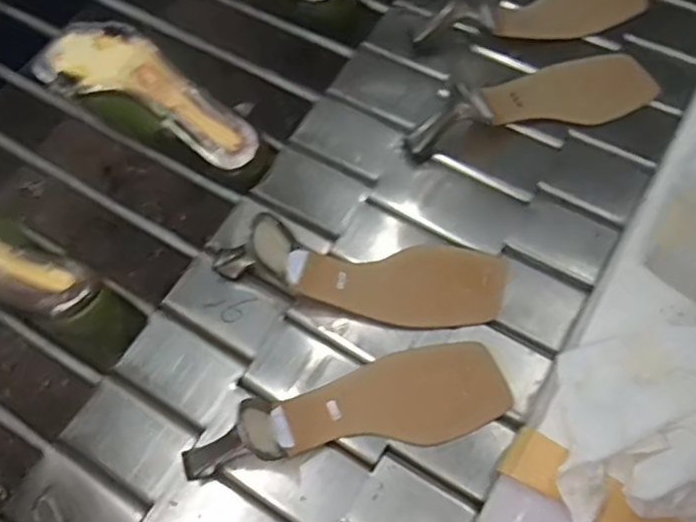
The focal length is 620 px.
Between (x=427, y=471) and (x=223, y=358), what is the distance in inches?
7.27

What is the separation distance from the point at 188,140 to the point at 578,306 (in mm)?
365

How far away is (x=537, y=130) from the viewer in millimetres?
569

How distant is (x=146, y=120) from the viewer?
57.7cm

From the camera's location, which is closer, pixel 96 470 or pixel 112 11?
pixel 96 470

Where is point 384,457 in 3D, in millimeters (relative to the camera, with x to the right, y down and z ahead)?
(28, 147, 455)

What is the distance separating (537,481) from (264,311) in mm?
252

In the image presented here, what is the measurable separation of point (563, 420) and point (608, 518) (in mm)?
64

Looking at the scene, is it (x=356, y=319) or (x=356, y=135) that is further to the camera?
(x=356, y=135)

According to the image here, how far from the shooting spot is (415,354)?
1.592 feet

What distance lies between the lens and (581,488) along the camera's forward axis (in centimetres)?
36.9

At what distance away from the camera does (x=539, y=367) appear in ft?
1.544

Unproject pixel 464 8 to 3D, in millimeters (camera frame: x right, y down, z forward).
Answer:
(104, -222, 555)

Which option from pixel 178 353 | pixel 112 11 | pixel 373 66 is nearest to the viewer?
pixel 178 353

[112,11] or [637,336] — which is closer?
[637,336]

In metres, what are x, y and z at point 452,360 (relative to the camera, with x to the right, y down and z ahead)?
(0.083, 0.079, 0.480)

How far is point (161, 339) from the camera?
51.5 centimetres

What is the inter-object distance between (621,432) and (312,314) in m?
0.251

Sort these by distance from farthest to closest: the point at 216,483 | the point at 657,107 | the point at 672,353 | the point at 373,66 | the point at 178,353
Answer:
the point at 373,66
the point at 657,107
the point at 178,353
the point at 216,483
the point at 672,353

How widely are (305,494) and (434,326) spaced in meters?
0.162

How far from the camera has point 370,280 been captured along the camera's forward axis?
0.506 metres

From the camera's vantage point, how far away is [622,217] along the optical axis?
50.9 centimetres

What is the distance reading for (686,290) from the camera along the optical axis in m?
0.422
